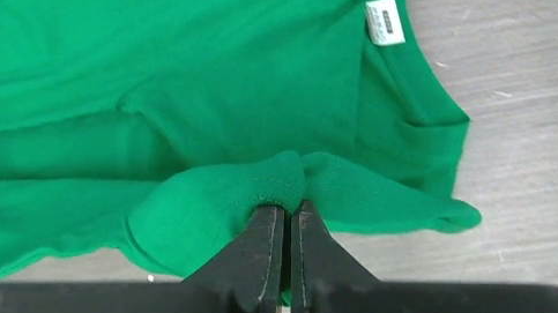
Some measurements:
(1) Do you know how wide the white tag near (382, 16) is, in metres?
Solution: Something like 0.020 m.
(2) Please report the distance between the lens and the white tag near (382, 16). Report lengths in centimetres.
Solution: The white tag near (382, 16) sits about 29.6 cm away.
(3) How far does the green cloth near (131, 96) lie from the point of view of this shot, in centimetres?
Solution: Roughly 32.1 cm from the viewpoint.
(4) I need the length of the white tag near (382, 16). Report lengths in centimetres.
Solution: Approximately 2.9 cm.
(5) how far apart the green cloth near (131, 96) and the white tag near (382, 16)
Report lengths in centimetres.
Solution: Close to 18.3 cm.
